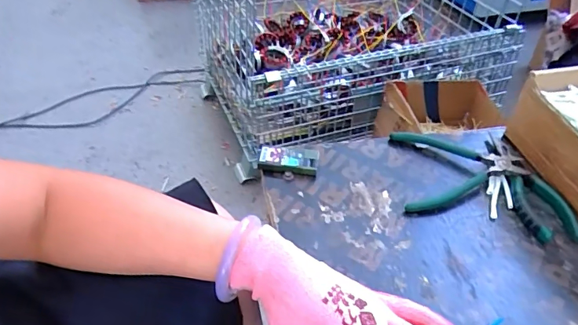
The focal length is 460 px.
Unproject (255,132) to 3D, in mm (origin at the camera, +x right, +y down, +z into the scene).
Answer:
(-87, -79, 1188)

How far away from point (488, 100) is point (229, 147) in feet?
2.47

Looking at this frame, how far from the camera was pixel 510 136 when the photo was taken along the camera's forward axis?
56.6cm

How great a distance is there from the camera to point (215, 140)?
1433 millimetres

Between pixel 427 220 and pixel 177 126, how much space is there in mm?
1177

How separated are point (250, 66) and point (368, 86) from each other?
0.31 meters

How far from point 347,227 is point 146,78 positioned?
1.44 m

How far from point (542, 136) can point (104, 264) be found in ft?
1.53

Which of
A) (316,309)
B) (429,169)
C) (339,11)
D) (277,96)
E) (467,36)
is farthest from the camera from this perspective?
(339,11)

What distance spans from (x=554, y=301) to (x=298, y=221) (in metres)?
0.25

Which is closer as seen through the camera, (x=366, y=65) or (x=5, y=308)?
(x=5, y=308)

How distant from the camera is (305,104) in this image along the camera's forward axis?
1.16 metres

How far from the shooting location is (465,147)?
54.9cm

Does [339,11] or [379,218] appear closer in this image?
[379,218]

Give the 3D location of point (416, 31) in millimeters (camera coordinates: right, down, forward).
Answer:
(458, -472, 1638)

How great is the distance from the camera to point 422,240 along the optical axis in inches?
18.17

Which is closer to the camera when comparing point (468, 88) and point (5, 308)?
point (5, 308)

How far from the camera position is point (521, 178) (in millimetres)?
508

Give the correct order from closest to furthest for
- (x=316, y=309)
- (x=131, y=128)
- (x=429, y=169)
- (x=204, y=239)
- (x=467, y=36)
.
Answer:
(x=316, y=309) → (x=204, y=239) → (x=429, y=169) → (x=467, y=36) → (x=131, y=128)

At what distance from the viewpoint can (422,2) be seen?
1584 mm

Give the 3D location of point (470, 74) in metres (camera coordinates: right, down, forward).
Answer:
(0.519, -0.252, 1.303)

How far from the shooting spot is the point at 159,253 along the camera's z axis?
0.36 meters

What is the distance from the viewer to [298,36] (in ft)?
4.93
